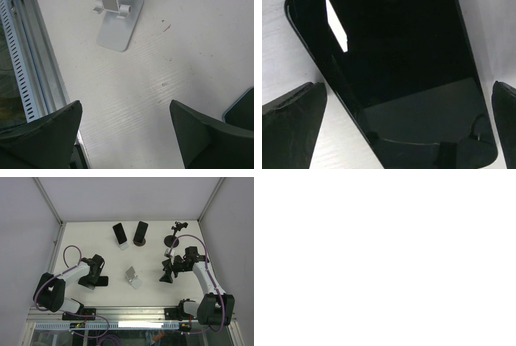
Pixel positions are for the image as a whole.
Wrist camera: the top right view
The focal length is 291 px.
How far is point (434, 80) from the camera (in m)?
0.147
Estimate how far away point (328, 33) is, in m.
0.130
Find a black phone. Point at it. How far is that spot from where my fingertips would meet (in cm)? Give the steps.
Where the fingertips would meet: pixel (406, 87), depth ≈ 14.9 cm
Black phone: pixel (396, 62), depth ≈ 14.0 cm
Ahead = object depth - fingertip depth = 14.0 - 14.9 = -0.9 cm
Right of the fingertips ≈ -0.5 cm
Down from the fingertips ≈ -1.3 cm
Distance = sqrt(ahead^2 + right^2 + down^2) = sqrt((-0.9)^2 + (-0.5)^2 + (-1.3)^2) = 1.7 cm
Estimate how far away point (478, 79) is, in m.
0.148
